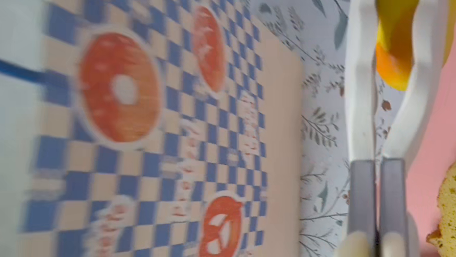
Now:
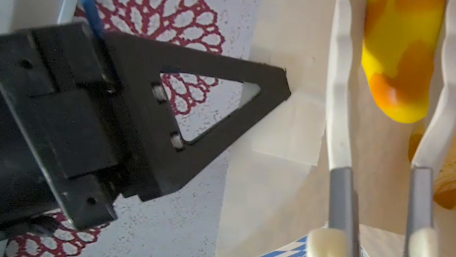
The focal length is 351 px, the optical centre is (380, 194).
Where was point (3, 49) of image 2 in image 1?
moved
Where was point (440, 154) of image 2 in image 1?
moved
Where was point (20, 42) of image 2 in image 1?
moved
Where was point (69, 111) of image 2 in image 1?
moved
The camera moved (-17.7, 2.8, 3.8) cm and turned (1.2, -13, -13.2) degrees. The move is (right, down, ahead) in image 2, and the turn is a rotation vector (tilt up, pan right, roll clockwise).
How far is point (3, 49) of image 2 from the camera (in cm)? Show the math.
Same point in image 1: it moved, so can't triangulate
Depth: about 10.6 cm
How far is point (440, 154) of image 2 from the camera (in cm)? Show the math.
Same point in image 1: it moved, so can't triangulate
Depth: about 10.0 cm
